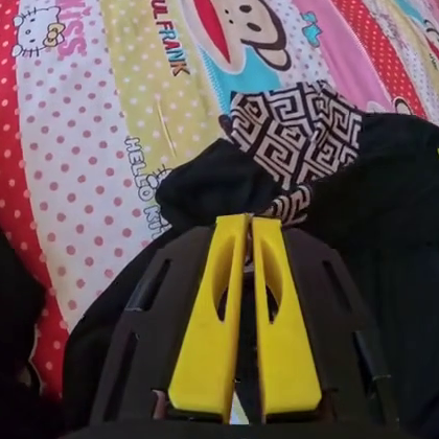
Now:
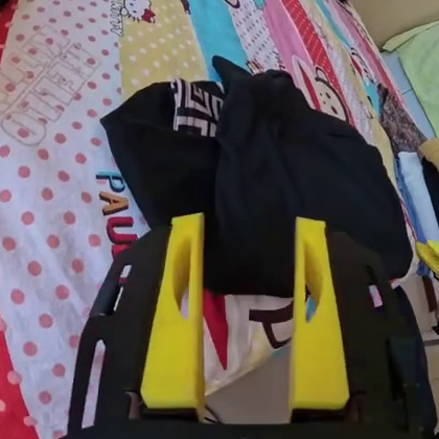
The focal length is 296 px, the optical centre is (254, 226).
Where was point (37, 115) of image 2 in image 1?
hidden
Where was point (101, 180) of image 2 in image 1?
hidden
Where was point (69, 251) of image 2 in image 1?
out of view
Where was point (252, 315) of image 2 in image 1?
out of view
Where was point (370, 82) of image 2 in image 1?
out of view
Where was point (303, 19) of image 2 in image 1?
[367, 22]
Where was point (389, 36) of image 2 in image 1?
out of view
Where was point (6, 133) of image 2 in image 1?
hidden
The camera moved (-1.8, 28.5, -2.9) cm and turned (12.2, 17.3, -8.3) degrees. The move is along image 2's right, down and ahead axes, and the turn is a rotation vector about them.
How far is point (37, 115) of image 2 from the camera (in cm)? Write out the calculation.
In image 1: hidden, so can't triangulate
Depth ≈ 18.4 cm
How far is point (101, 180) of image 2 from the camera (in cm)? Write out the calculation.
In image 1: hidden, so can't triangulate
Depth ≈ 20.9 cm
